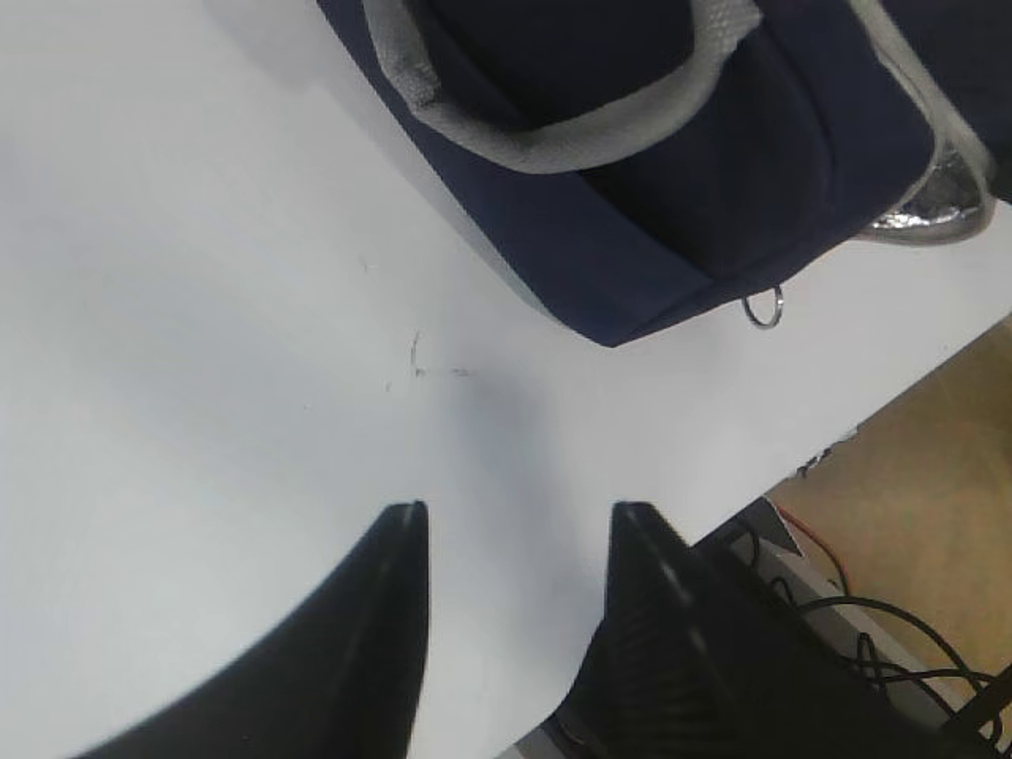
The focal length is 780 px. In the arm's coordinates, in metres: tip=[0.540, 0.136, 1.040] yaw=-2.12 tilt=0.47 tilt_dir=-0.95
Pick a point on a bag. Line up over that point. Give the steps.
Bag: at (633, 176)
Going straight down, the gripper lands at: (410, 460)
Offset right in the picture: about 0.064 m
Offset up in the picture: about 0.104 m
Picture right, in the arm's axes = (cos(yaw), sin(yaw)) = (cos(-2.12), sin(-2.12)) = (-0.522, -0.853)
Picture up, in the arm's axes = (-sin(yaw), cos(yaw)) = (0.853, -0.522)
Move = offset right * picture right + offset up * picture up = 0.064 * (-0.522, -0.853) + 0.104 * (0.853, -0.522) = (0.055, -0.109) m
New position = tip + move = (0.540, 0.136) + (0.055, -0.109) = (0.595, 0.027) m
Distance to move = sqrt(0.055^2 + (-0.109)^2) = 0.122 m
Lined up before the move (within 0.02 m)? 0.122 >= 0.02, so no
